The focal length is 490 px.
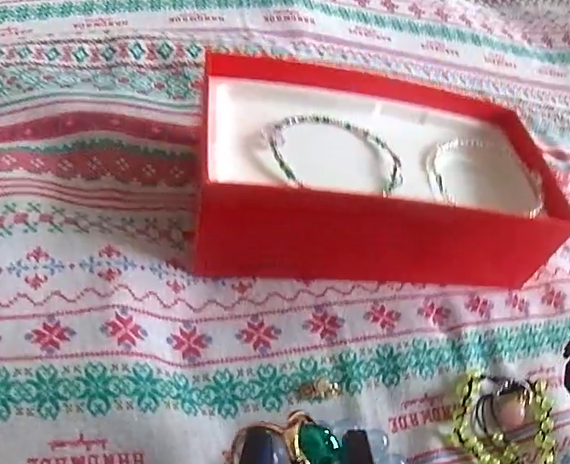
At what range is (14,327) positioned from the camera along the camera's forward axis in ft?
0.52

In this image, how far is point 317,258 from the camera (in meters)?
0.21

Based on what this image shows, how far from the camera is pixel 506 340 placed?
0.725ft

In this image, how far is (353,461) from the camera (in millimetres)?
98

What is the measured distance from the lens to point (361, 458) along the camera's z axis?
9.8 cm

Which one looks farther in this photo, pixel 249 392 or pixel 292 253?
pixel 292 253

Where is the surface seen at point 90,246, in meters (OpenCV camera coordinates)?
(-0.079, 0.004, 0.192)

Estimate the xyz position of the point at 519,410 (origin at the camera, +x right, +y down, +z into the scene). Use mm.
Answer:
(107, 77, 194)

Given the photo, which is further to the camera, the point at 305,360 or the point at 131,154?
the point at 131,154

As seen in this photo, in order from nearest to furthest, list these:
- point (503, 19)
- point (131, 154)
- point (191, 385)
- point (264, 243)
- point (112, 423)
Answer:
point (112, 423) → point (191, 385) → point (264, 243) → point (131, 154) → point (503, 19)

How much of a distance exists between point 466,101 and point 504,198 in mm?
61

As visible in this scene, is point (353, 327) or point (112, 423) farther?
point (353, 327)

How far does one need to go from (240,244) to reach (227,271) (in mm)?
20

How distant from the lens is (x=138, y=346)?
170mm

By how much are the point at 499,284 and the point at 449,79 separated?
215mm

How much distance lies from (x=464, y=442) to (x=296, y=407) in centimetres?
7.3

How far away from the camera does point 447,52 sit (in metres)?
0.41

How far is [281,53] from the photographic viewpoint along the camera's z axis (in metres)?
0.32

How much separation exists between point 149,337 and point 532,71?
448 millimetres

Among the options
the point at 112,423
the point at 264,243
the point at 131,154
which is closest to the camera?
the point at 112,423

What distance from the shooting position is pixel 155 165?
247mm

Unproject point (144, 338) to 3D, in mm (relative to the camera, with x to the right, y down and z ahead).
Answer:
(-52, 38, 175)

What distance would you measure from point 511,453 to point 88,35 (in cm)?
33.6
